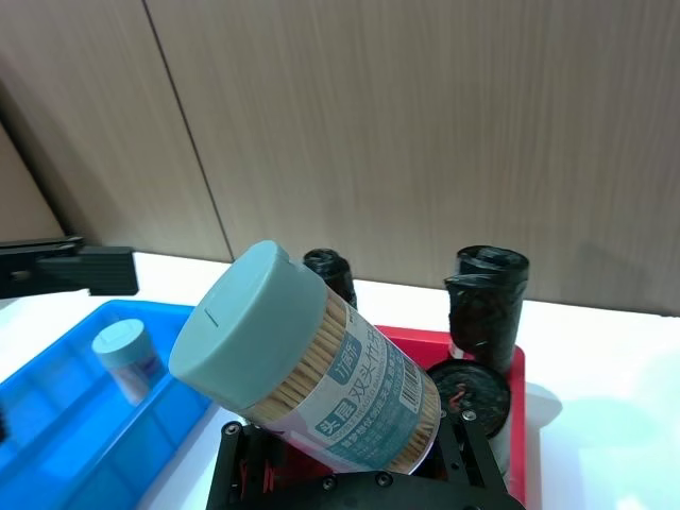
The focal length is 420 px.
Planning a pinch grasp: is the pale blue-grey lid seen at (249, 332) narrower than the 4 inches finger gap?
Yes

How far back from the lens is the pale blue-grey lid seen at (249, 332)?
About 9.7 centimeters

